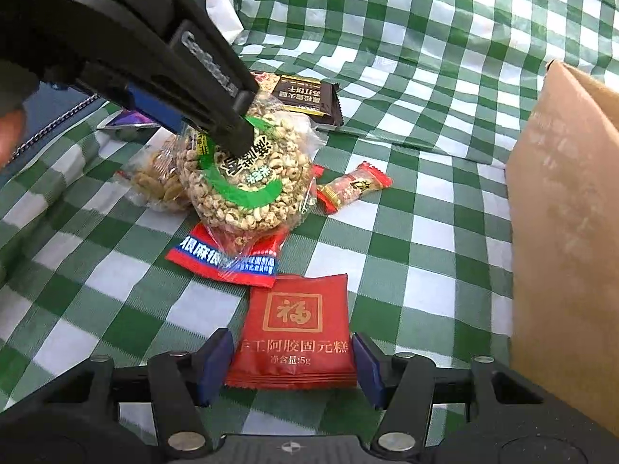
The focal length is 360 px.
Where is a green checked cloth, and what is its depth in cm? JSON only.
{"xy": [437, 38], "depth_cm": 41.1}
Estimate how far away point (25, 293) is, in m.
0.185
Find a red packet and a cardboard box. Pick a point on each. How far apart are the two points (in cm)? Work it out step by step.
Red packet: at (294, 342), depth ≈ 14.4 cm
Cardboard box: at (591, 166), depth ≈ 13.5 cm
Difference across the image ≈ 17.9 cm
Depth difference = 14.4 - 13.5 = 0.9 cm
Distance = √(difference across the image² + depth difference²) = √(17.9² + 0.9²) = 17.9 cm
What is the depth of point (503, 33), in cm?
36.6
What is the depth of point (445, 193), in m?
0.282
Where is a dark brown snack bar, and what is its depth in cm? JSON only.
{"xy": [302, 95], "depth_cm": 30.9}
